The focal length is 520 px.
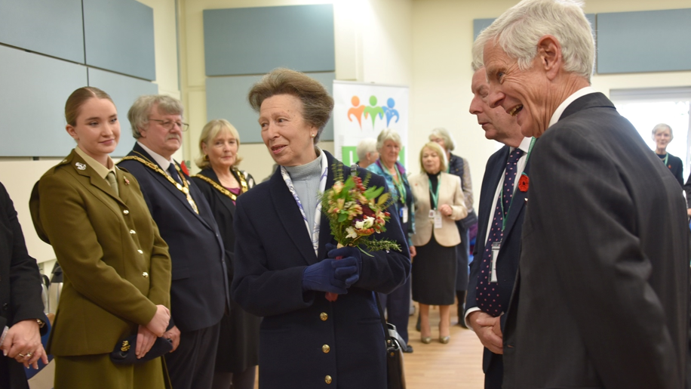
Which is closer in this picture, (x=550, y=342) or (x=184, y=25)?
(x=550, y=342)

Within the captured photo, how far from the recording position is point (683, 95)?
8.11 metres

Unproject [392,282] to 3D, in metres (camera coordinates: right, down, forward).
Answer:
(0.17, 0.31, 1.84)

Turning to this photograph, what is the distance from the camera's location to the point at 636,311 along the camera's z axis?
87 cm

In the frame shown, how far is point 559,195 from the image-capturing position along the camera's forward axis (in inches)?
36.7

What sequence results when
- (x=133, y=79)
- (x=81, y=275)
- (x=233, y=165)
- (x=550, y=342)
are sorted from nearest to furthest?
(x=550, y=342)
(x=81, y=275)
(x=233, y=165)
(x=133, y=79)

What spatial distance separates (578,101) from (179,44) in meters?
5.73

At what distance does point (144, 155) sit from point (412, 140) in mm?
6178

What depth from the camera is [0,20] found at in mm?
3244

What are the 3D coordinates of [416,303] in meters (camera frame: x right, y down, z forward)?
(0.92, 1.42, 6.85)

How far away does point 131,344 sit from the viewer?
2025mm

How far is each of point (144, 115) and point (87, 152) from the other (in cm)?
60

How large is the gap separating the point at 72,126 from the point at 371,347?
1.53 metres

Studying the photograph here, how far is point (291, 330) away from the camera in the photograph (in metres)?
1.80

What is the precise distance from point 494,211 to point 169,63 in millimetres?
4943

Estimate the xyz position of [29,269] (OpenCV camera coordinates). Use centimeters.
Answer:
(-122, 29, 203)

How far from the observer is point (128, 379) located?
6.64 feet

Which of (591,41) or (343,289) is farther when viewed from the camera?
(343,289)

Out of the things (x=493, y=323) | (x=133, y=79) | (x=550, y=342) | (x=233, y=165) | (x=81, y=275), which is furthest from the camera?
(x=133, y=79)

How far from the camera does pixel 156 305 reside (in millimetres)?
2162

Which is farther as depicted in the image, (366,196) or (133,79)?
(133,79)

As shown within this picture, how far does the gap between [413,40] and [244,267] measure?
7.23 m

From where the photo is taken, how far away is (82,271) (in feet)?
6.34
